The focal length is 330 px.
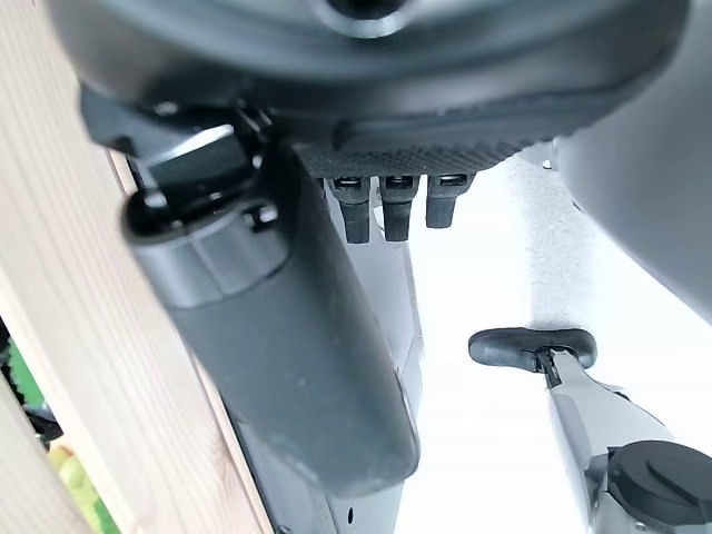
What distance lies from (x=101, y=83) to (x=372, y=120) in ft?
0.141

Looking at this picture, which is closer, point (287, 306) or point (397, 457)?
point (287, 306)

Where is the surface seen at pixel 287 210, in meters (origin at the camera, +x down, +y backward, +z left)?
(-0.012, -0.061, 0.012)

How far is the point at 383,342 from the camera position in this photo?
0.301 ft

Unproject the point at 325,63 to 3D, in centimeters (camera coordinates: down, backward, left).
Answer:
(-3.1, -4.8, 0.4)

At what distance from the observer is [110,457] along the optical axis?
17.5cm

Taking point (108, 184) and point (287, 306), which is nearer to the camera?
point (287, 306)

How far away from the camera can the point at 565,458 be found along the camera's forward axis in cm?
33.5

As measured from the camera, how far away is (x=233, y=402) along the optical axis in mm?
77

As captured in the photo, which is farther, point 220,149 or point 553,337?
point 553,337

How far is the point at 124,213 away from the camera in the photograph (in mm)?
63

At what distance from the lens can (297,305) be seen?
0.066 metres

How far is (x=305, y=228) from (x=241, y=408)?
4.5cm

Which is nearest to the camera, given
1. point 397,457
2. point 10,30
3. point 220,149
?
point 220,149

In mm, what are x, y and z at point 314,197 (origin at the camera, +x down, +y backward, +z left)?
(-17, -70, 8)

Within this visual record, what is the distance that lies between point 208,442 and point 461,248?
0.488 metres

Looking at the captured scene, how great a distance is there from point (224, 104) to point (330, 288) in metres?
0.038

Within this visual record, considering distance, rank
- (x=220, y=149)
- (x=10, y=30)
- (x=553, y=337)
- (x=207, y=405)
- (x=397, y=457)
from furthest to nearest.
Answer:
1. (x=553, y=337)
2. (x=207, y=405)
3. (x=10, y=30)
4. (x=397, y=457)
5. (x=220, y=149)

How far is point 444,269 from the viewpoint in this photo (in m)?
0.599

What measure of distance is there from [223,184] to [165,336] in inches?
6.91

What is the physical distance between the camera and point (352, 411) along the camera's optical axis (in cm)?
8.2

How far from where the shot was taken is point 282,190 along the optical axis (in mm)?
60

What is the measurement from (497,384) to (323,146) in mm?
672
